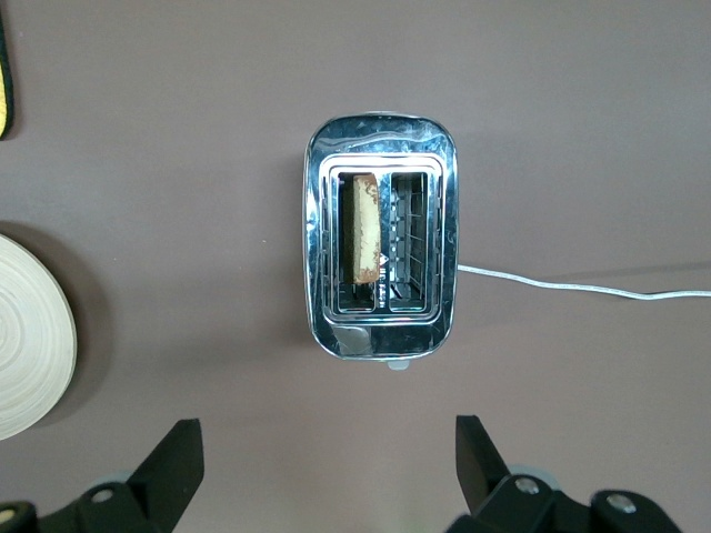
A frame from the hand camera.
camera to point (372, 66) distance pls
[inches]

22.6 inches.

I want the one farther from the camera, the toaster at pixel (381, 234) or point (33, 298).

The more distant is point (33, 298).

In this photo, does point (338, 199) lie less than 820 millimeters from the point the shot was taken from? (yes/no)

Yes.

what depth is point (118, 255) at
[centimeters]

Around 59.6 centimeters.

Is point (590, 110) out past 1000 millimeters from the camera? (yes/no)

No.

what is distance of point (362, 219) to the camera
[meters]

Maybe 0.402 meters.

